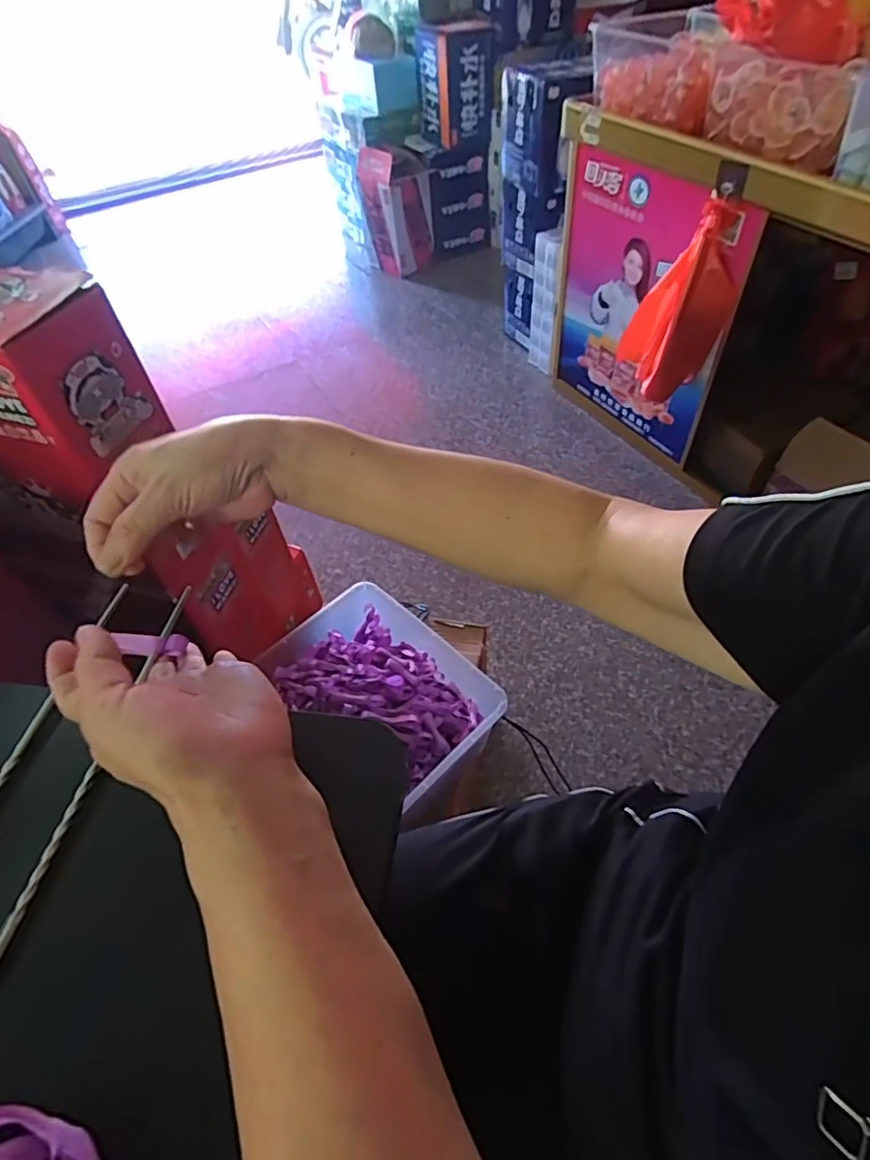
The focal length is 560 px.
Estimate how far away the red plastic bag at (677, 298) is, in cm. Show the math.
Opposite edges: (740, 209), (635, 378)
Real size ≈ 44.2 cm
Size in the image = sqrt((740 - 635)^2 + (378 - 209)^2) = 199 px
Depth = focal length * real size / size in the image = 560 * 44.2 / 199 = 124.4 cm
